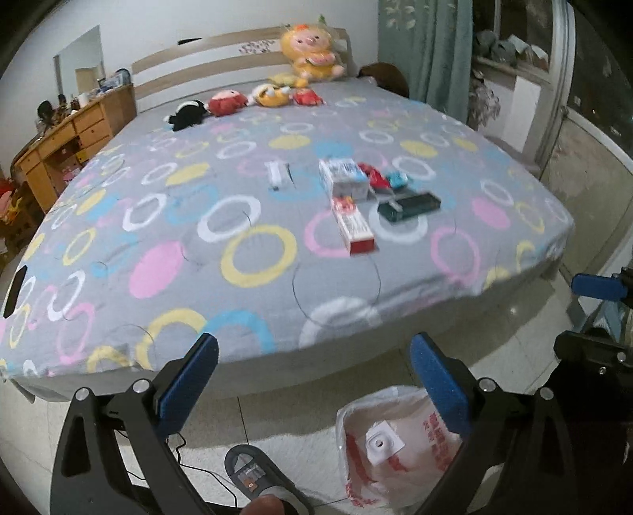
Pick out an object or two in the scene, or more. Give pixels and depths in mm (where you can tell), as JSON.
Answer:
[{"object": "open white plastic bag", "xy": [400, 472]}, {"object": "bed", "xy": [277, 317], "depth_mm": 259}]

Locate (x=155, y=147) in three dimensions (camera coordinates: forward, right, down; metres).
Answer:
(0.666, -0.573, -0.432)

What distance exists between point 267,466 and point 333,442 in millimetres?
183

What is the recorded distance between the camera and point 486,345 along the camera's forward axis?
2.170 ft

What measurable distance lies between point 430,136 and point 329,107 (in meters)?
0.425

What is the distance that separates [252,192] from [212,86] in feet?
5.765

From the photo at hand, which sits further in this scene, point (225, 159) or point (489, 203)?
point (225, 159)

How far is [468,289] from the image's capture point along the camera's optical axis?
0.298 meters

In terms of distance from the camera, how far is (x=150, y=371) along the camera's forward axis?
217 mm

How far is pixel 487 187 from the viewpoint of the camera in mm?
459

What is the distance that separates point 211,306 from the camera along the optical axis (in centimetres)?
26.3

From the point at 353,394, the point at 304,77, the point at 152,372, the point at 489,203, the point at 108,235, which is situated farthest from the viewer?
the point at 304,77

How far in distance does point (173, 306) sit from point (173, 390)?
0.762 ft

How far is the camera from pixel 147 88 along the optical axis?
1.191 meters

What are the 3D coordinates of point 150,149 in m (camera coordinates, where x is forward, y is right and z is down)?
(0.656, -0.588, -0.419)

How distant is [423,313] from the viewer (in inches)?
12.04

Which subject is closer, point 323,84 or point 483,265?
point 483,265

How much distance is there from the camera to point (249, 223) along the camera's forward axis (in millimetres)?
354
